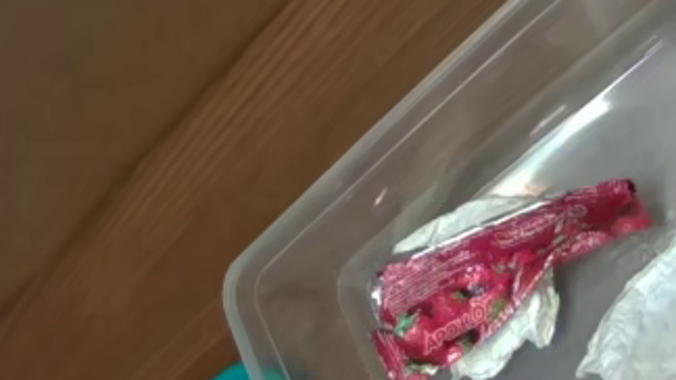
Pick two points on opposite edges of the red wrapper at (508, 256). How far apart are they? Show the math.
Real size ≈ 13.5 cm
Endpoints: (376, 341), (627, 180)
Size in pixels = sqrt((627 - 376)^2 + (341 - 180)^2) = 298 px
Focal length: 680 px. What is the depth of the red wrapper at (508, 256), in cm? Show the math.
Depth = focal length * real size / size in pixels = 680 * 13.5 / 298 = 30.8 cm
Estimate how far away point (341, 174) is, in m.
0.284
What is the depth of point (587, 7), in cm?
28.5
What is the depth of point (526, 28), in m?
0.264
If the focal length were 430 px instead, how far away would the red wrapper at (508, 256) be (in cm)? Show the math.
Depth = focal length * real size / size in pixels = 430 * 13.5 / 298 = 19.5 cm
